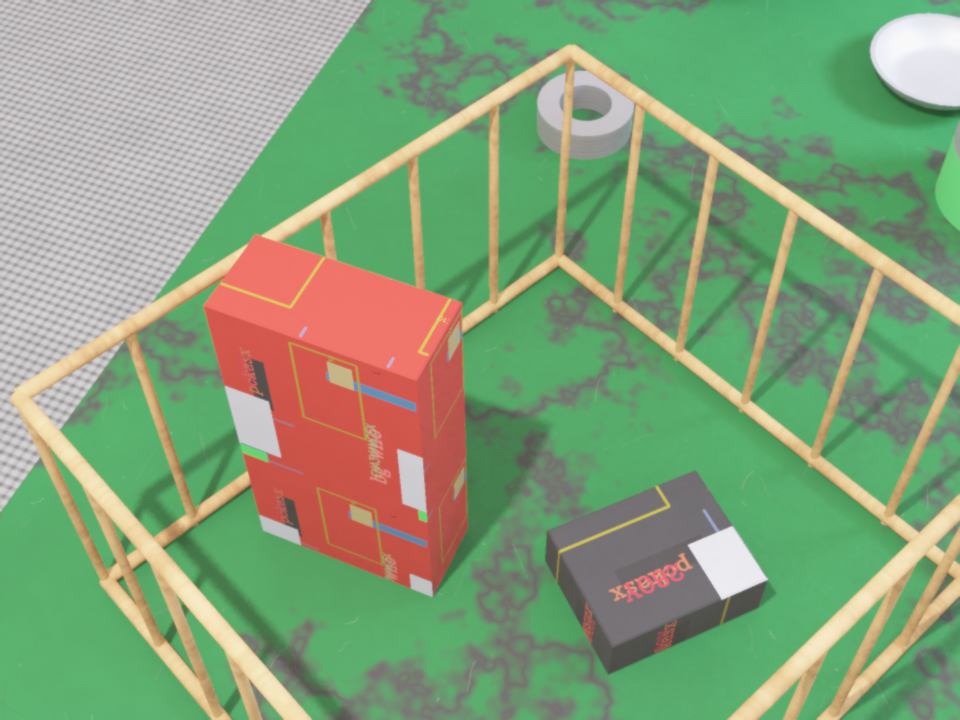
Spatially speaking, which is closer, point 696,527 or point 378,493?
point 378,493

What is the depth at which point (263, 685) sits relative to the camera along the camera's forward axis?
0.439m

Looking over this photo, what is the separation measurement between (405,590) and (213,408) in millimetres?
148

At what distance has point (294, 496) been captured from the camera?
0.608m

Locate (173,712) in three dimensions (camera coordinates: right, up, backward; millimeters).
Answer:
(-136, -157, -596)

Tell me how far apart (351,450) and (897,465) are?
0.288 m

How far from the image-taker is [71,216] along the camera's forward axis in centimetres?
161.5

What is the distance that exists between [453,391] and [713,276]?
10.01 inches

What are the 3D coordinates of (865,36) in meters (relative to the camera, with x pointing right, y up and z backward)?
(0.251, 0.211, -0.873)

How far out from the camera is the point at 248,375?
0.542 metres

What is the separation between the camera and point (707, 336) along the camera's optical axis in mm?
723

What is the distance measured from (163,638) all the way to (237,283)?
0.187m

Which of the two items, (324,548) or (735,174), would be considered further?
(735,174)

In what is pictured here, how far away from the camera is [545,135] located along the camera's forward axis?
0.808 metres

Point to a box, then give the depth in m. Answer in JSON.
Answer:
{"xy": [653, 570], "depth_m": 0.604}

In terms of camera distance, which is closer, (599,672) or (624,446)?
(599,672)

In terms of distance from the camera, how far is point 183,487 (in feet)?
2.054

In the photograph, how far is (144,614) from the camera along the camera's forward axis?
58.2 cm
